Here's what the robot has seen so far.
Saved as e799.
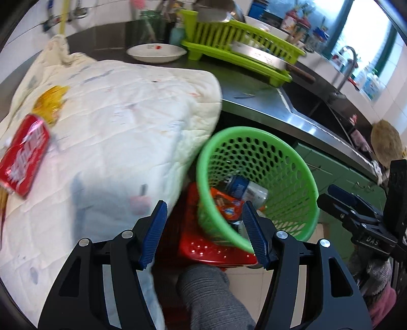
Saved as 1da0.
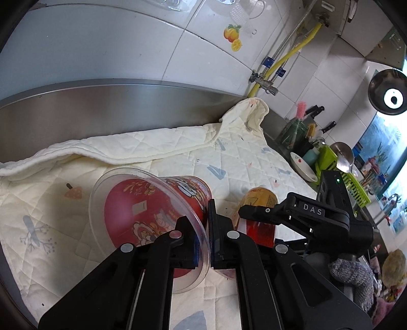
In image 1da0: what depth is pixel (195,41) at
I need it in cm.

22.9 centimeters

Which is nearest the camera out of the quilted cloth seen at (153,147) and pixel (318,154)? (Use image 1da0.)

the quilted cloth seen at (153,147)

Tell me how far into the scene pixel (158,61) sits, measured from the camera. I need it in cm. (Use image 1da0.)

21.6 centimeters

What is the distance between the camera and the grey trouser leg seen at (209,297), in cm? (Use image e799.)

22.2 centimeters

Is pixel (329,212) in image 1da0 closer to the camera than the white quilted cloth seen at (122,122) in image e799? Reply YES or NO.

YES

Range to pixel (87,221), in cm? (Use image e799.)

12.5 centimeters

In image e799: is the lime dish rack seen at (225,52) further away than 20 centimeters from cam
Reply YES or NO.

YES

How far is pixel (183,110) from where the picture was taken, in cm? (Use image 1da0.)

33.4 centimeters

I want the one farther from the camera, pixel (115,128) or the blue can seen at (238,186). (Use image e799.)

the blue can seen at (238,186)

